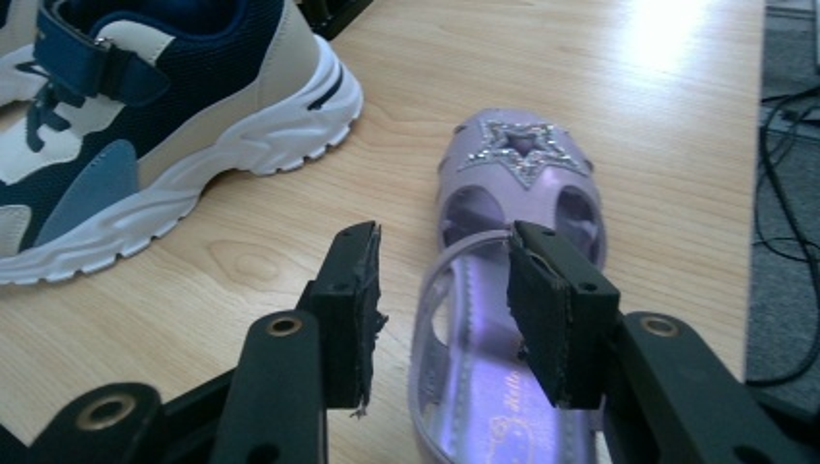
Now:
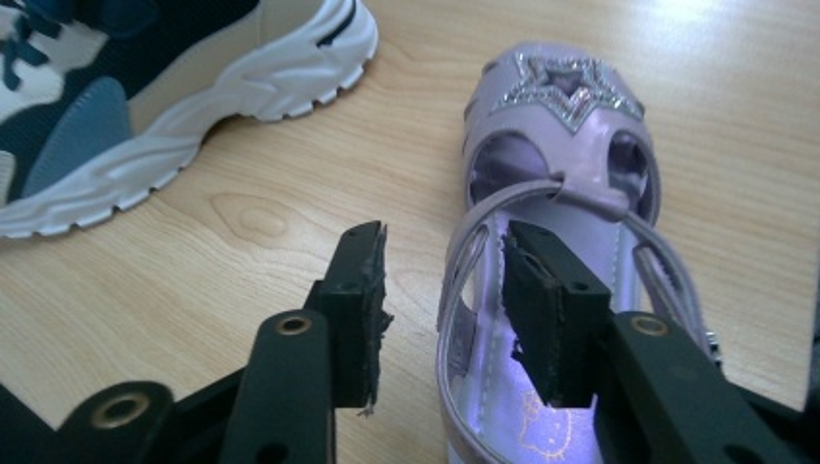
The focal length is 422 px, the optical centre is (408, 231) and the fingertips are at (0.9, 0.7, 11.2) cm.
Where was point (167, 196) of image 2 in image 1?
[167, 243]
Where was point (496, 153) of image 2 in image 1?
[466, 204]
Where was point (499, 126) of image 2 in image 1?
[466, 182]
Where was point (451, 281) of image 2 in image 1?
[422, 312]
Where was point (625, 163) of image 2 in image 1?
[579, 212]
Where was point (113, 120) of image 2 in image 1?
[123, 176]
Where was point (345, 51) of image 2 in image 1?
[333, 113]
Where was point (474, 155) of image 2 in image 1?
[446, 206]
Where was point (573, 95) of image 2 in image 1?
[527, 156]
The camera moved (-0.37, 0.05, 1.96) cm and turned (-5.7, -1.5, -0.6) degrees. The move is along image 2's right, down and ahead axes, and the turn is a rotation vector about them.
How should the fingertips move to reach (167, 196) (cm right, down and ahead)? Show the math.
In image 1: (167, 243)
Lens distortion: small
Without the rotation = (167, 243) rotated by (5.7, 1.5, 0.6) degrees = (181, 199)
Shift in x = 181 - 167 = 14 px
Pixels from centre = 181 - 408 = -227 px
Depth = (focal length * move right - pixels from centre * move ahead) / shift = (422 * (-0.37) - (-227) * 1.96) / 14 = (-156.14 - (-444.92)) / 14 = 288.78 / 14 = 20.6 cm
Right of the camera = (x - centre x) * depth / focal length = (167 - 408) * 20.6 / 422 = -11.8 cm
Down from the camera = (y - centre y) * depth / focal length = (196 - 231) * 20.6 / 422 = -1.7 cm
Offset = (right, down, depth) - fingertips = (-11.8, -1.7, 20.6) - (0.9, 0.7, 11.2) = (-12.7, -2.4, 9.4) cm
Would the fingertips close on that exact spot? no
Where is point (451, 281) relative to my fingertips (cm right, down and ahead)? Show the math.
In image 1: (422, 312)
Lens distortion: small
Without the rotation = (422, 312) rotated by (5.7, 1.5, 0.6) degrees = (432, 269)
Shift in x = 432 - 451 = -19 px
Pixels from centre = 432 - 408 = 24 px
Depth = (focal length * move right - pixels from centre * move ahead) / shift = (422 * (-0.37) - 24 * 1.96) / (-19) = (-156.14 - 47.04) / (-19) = -203.18 / (-19) = 10.7 cm
Right of the camera = (x - centre x) * depth / focal length = (451 - 408) * 10.7 / 422 = 1.1 cm
Down from the camera = (y - centre y) * depth / focal length = (281 - 231) * 10.7 / 422 = 1.3 cm
Offset = (right, down, depth) - fingertips = (1.1, 1.3, 10.7) - (0.9, 0.7, 11.2) = (0.2, 0.6, -0.5) cm
Would the fingertips close on that exact spot? yes
